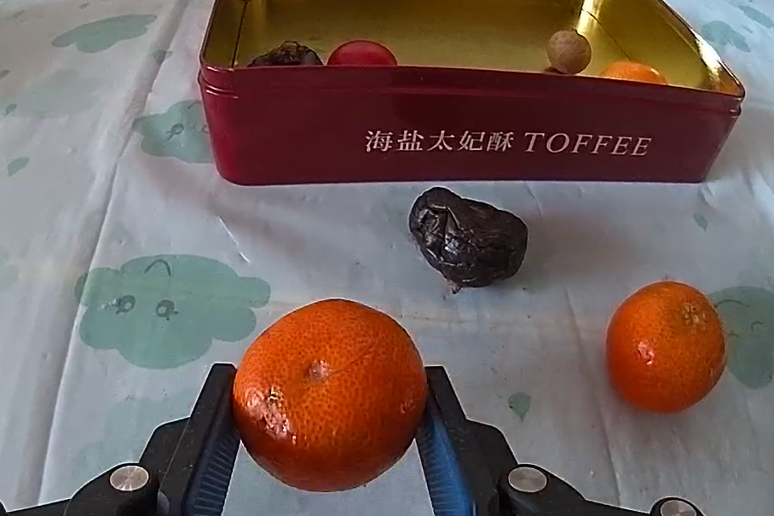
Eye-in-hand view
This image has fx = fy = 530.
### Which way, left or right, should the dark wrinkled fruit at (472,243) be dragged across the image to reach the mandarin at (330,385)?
left

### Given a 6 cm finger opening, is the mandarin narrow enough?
Yep

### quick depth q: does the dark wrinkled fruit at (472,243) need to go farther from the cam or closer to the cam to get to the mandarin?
closer

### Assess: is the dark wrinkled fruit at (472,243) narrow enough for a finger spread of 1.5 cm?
Nope

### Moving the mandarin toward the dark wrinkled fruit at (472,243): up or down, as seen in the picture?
up

